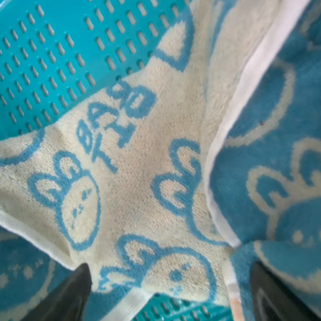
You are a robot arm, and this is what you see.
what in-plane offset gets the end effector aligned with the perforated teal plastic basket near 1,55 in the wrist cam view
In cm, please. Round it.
left 13 centimeters, up 10 centimeters

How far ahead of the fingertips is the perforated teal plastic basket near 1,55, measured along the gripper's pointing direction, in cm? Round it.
10 centimeters

